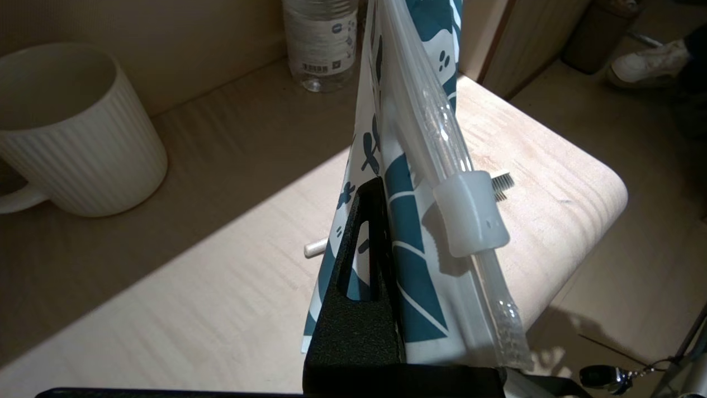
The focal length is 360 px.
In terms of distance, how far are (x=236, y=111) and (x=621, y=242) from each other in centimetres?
123.0

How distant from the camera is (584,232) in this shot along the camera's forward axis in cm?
30.1

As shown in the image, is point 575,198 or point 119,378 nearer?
point 119,378

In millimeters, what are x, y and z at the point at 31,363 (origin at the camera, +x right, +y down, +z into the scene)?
(-190, 97, 213)

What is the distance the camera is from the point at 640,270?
106.1cm

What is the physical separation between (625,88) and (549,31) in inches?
20.16

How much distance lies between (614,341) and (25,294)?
3.897ft

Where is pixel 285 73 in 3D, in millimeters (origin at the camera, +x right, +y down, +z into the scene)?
(-73, -135, 394)

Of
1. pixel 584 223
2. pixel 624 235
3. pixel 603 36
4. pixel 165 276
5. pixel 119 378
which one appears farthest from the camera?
pixel 603 36

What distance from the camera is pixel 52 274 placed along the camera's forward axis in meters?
0.25

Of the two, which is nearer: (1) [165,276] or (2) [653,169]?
(1) [165,276]

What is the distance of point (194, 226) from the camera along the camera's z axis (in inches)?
10.81

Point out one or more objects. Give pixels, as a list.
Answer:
- bag [420, 242]

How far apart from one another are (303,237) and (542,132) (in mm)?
257

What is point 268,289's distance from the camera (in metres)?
0.25

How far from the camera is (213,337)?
22.9cm

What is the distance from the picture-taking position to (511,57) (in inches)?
46.97

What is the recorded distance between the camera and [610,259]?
3.532 ft
